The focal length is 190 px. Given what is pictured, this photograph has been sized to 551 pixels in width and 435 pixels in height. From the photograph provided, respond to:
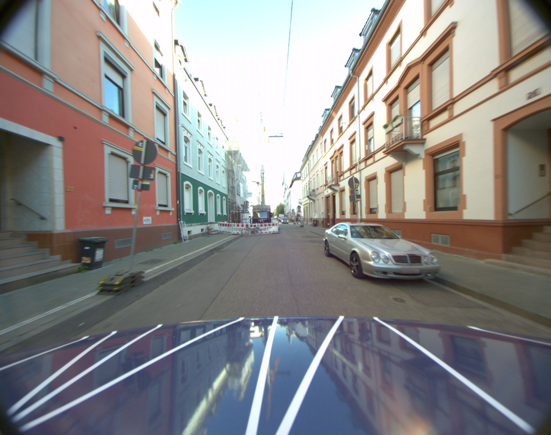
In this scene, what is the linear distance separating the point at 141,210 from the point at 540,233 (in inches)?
525

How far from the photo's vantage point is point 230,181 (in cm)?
2379

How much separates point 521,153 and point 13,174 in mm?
13305

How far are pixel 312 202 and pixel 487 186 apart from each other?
26.4 m

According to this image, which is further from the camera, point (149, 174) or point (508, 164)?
point (508, 164)

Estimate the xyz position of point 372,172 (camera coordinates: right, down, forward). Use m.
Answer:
(5.99, -2.92, 12.09)

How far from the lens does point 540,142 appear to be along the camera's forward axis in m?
5.19

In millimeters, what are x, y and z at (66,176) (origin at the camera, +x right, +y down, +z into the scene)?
(-5872, -1192, 5400)

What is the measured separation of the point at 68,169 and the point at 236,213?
24.0 metres

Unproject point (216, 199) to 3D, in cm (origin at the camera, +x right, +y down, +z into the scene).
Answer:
(-592, -201, 1919)

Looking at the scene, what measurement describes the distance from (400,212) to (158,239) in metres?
12.1

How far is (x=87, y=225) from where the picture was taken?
19.8ft

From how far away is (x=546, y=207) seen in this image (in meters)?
5.19

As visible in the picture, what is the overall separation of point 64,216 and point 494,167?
39.2 ft

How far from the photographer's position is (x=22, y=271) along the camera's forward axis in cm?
439

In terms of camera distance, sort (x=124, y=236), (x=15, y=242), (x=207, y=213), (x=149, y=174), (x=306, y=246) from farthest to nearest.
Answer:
(x=207, y=213) → (x=306, y=246) → (x=124, y=236) → (x=15, y=242) → (x=149, y=174)

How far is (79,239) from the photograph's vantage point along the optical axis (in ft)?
18.5

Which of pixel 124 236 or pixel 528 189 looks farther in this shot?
pixel 124 236

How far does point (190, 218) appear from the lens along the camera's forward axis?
1320cm

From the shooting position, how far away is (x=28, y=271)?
4411 mm

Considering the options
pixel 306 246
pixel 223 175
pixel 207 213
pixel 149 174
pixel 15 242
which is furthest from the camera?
pixel 223 175

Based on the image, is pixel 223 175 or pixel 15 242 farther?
pixel 223 175

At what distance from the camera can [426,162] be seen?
7766 millimetres
